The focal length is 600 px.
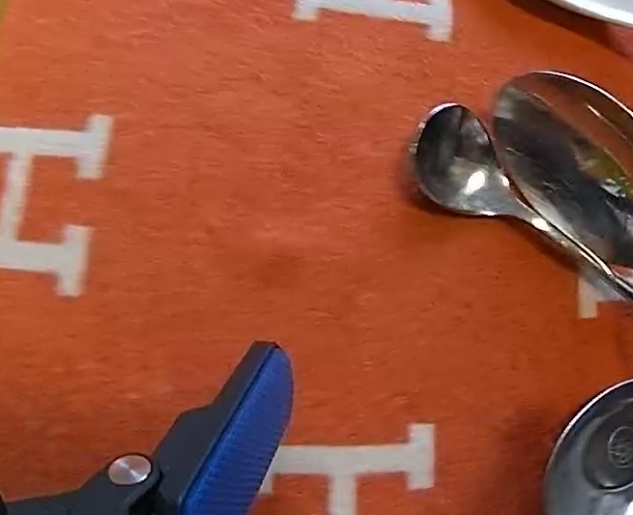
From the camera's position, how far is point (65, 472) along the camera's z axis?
0.13 meters

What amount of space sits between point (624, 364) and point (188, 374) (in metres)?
0.12

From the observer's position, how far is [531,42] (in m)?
0.17

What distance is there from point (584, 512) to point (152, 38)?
0.550ft

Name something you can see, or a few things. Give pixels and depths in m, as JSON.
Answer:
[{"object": "teaspoon", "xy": [455, 163], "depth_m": 0.148}, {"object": "orange blanket", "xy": [193, 299], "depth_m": 0.140}]

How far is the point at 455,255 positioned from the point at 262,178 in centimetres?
5.3

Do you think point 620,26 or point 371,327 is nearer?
point 371,327

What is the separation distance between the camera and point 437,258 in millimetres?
150

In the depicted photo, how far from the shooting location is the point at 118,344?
0.443ft

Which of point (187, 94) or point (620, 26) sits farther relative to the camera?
point (620, 26)

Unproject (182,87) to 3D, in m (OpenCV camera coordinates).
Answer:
(-0.036, -0.042, 0.147)

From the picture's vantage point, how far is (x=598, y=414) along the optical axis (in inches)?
5.39

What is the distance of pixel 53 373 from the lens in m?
0.13

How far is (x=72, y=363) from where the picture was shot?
0.13 metres

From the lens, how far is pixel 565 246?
6.01 inches

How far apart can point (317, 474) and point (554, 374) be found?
68 millimetres

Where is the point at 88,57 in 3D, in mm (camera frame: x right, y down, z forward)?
(-63, -50, 145)

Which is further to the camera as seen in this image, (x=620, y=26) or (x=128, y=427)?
(x=620, y=26)
